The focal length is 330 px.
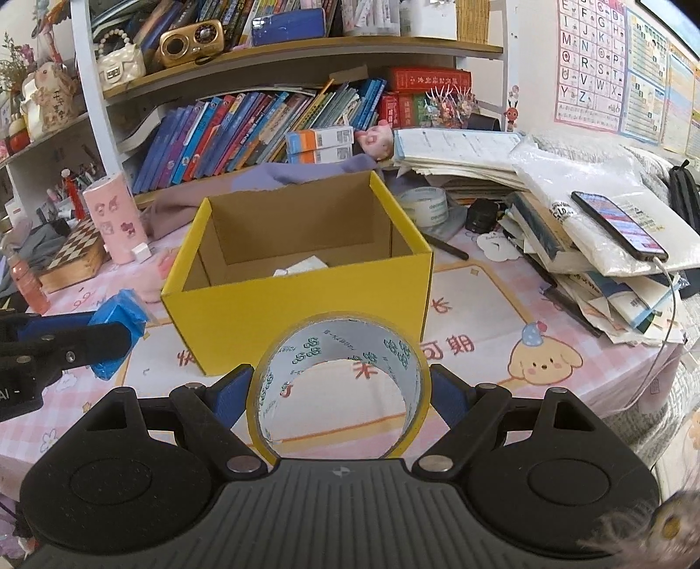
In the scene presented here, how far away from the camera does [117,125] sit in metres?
0.562

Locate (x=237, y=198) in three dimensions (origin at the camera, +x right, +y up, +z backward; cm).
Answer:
(-13.9, 12.6, -41.9)

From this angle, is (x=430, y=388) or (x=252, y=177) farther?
(x=252, y=177)

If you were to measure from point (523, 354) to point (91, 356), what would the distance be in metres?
0.377

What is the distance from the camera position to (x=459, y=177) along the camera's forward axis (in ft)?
1.707

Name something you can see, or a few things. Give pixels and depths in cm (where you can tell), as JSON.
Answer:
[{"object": "white charger", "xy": [302, 266]}, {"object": "yellow box", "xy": [298, 315]}, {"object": "tape roll", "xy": [339, 385], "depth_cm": 31.2}, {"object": "pink glove", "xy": [164, 265]}]

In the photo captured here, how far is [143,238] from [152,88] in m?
0.377

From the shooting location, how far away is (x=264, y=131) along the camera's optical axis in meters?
0.677

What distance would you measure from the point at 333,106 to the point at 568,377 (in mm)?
696

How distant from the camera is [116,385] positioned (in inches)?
12.49

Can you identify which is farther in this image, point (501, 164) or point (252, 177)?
point (252, 177)

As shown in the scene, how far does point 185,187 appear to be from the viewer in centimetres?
62.6

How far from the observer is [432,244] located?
48.6 centimetres

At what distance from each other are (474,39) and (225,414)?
852 mm

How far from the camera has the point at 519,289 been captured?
39.4 centimetres

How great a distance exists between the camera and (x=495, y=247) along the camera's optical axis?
0.464 metres

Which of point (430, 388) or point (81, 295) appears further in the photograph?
point (81, 295)

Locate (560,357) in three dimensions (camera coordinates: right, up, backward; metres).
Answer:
(0.252, -0.074, -0.304)
